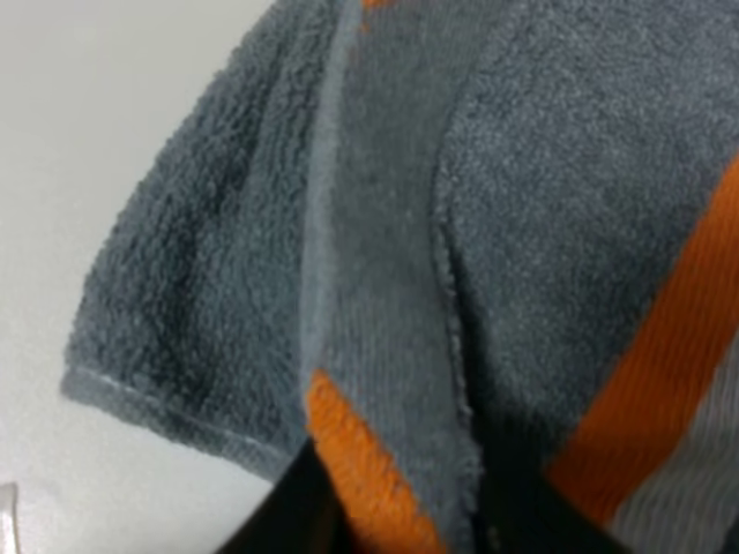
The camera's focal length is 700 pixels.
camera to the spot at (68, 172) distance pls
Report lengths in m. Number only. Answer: 0.137
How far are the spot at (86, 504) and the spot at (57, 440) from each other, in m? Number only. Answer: 0.013
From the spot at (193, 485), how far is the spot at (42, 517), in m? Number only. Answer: 0.028
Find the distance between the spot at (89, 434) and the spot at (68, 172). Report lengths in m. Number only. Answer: 0.050
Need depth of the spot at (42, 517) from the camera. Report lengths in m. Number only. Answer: 0.129
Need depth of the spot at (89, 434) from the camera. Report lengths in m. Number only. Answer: 0.132
